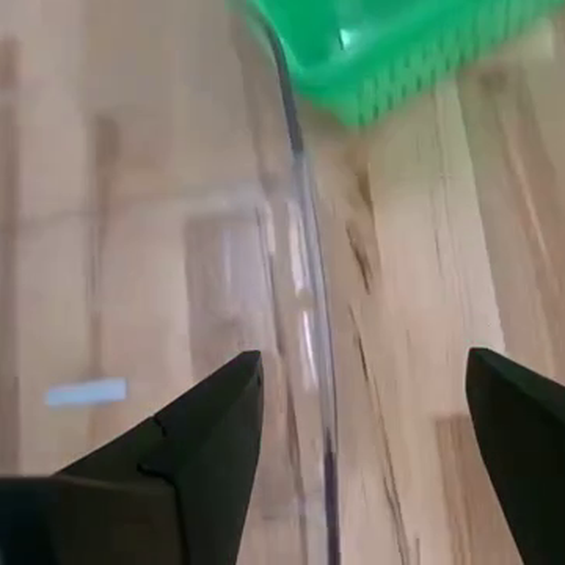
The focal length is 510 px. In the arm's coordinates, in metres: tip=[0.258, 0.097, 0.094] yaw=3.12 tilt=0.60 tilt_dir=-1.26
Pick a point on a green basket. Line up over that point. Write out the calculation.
Green basket: at (372, 49)
Going straight down, the gripper lands at: (407, 381)
Error right in the image ≈ -0.006 m
Error up in the image ≈ 0.118 m
Image right, in the arm's axes = (cos(yaw), sin(yaw)) = (cos(3.12), sin(3.12)) = (-1.000, 0.022)
Image up, in the arm's axes = (-sin(yaw), cos(yaw)) = (-0.022, -1.000)
Move = error right × image right + error up × image up = -0.006 × (-1.000, 0.022) + 0.118 × (-0.022, -1.000) = (0.003, -0.118) m
New position = tip + move = (0.258, 0.097) + (0.003, -0.118) = (0.261, -0.021) m
Distance to move = √(0.003² + (-0.118)²) = 0.118 m
Lined up before the move (within 0.02 m)? 0.118 ≥ 0.02, so no
